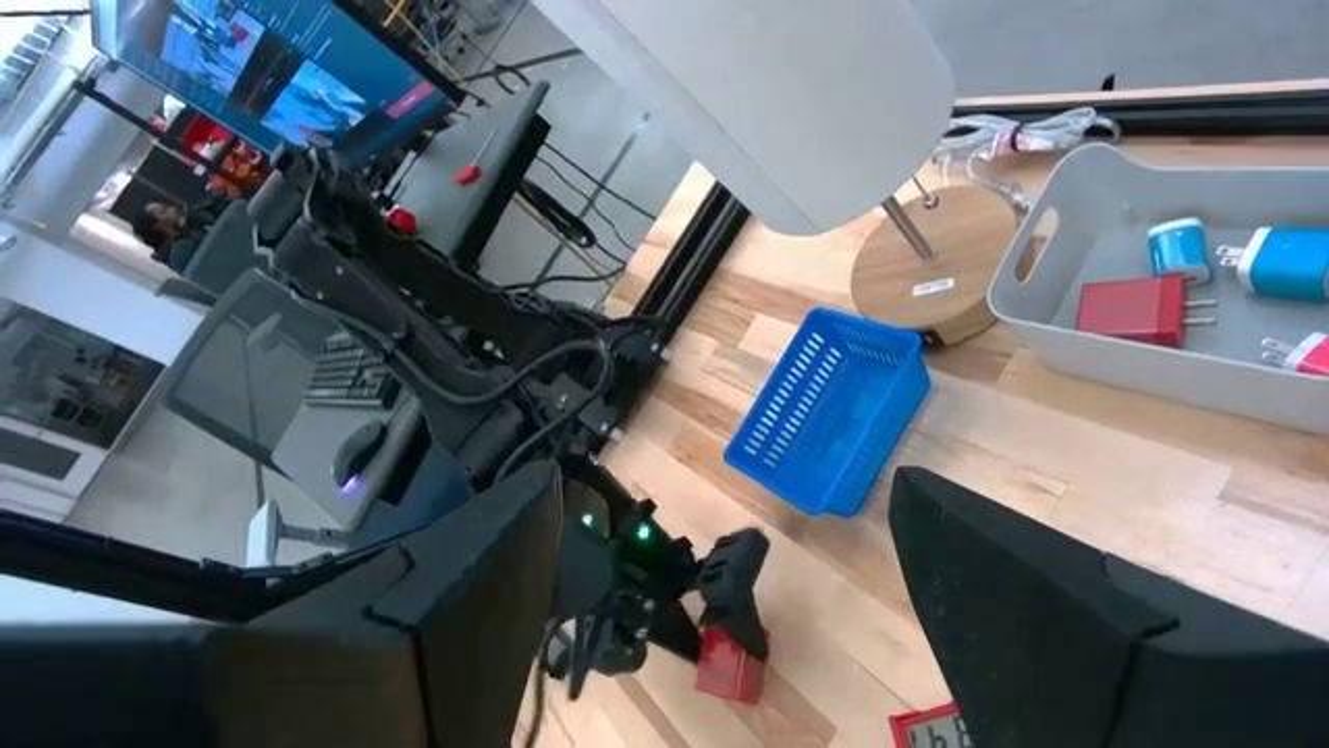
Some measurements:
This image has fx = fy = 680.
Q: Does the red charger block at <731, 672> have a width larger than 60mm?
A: No.
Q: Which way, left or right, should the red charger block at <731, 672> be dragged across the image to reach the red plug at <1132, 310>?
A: Right.
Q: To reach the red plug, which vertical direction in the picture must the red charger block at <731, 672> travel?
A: Up.
